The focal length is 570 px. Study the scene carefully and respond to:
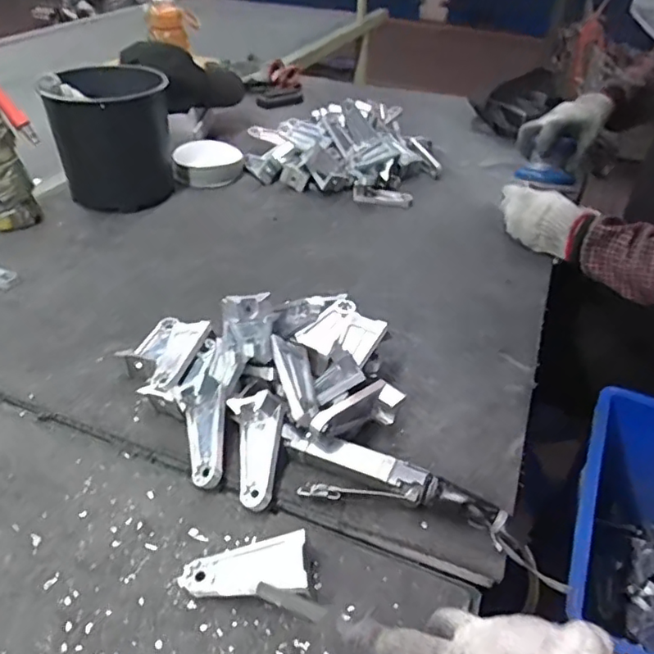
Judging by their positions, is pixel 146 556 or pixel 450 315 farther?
pixel 450 315

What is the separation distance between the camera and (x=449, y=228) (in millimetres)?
887

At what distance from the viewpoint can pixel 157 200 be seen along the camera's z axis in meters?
0.920

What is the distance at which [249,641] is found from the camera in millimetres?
407

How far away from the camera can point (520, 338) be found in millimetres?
669

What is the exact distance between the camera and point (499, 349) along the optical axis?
25.94 inches

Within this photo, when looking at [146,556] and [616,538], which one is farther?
[616,538]

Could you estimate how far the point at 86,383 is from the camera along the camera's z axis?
59.5 cm

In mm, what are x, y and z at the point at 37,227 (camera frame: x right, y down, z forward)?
(-437, -150, 861)

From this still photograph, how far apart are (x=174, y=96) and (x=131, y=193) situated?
304mm

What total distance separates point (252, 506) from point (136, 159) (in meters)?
0.602

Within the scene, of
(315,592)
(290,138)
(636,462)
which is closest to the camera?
(315,592)

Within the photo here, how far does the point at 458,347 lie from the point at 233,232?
382 millimetres

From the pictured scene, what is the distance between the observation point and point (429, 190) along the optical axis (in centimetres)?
99.4

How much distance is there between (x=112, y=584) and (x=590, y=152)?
1.216m

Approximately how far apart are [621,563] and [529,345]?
1.397ft

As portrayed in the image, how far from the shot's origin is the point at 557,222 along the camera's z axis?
796 mm

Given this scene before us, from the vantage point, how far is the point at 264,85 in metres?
1.344

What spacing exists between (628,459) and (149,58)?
1069mm

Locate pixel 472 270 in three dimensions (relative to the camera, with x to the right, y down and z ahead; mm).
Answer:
(201, -78, 790)

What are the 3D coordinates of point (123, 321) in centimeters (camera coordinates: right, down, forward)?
(-24.2, -0.6, 67.7)

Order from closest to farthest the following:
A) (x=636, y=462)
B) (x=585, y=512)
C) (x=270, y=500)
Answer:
(x=270, y=500), (x=585, y=512), (x=636, y=462)

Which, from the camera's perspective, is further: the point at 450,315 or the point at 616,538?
the point at 616,538
